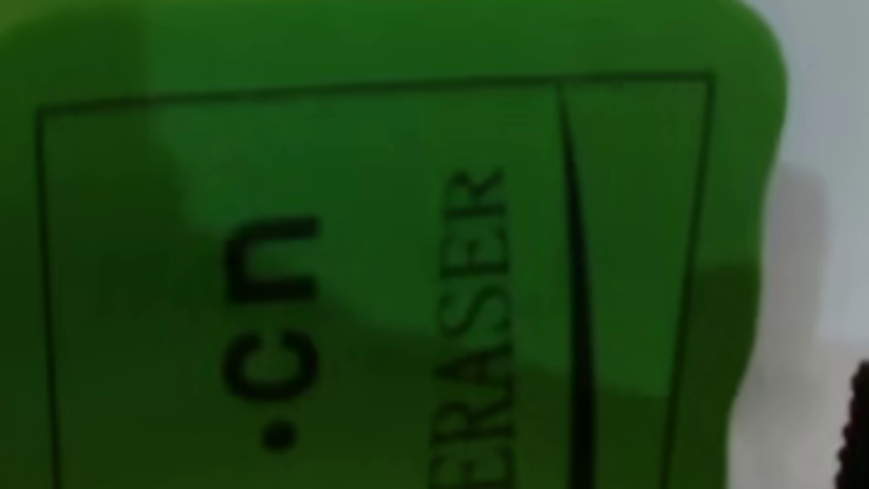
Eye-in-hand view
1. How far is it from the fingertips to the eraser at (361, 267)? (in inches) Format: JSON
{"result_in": 1.3}
